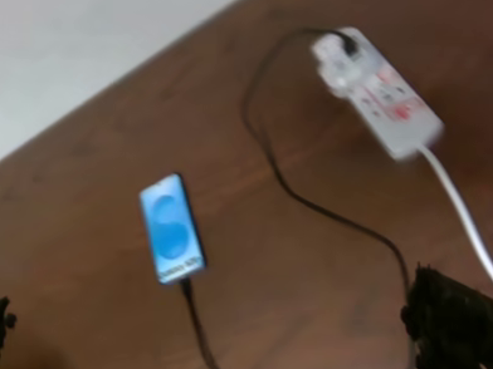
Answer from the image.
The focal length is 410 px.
- object width the white adapter at (362, 79): 0.07 metres
- the white adapter at (362, 79) depth: 0.51 metres
- the slim blue-screened phone depth estimate: 0.57 metres
